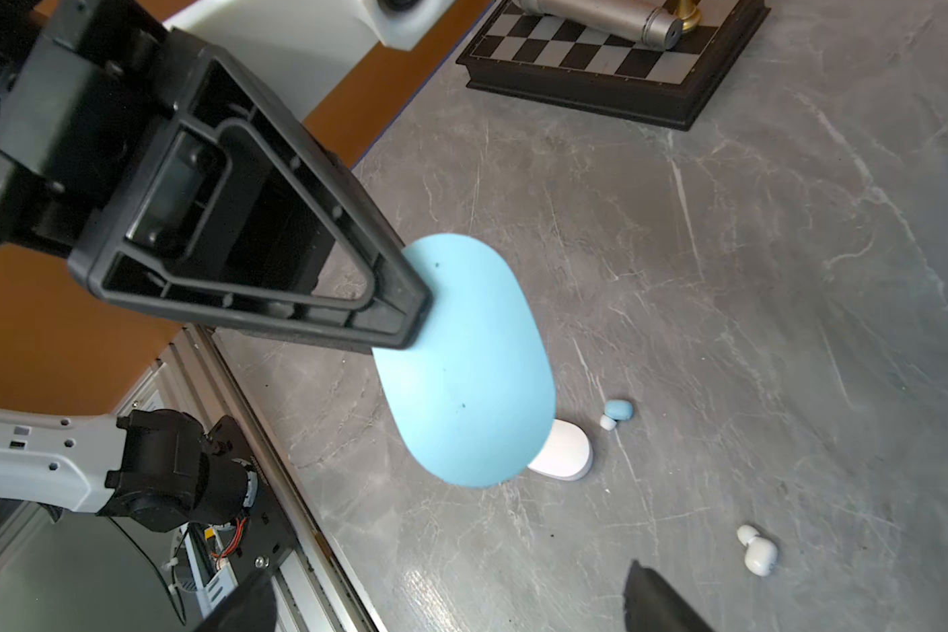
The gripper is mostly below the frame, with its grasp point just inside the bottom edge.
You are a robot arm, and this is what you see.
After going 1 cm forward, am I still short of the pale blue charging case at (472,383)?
yes
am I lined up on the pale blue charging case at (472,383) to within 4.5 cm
yes
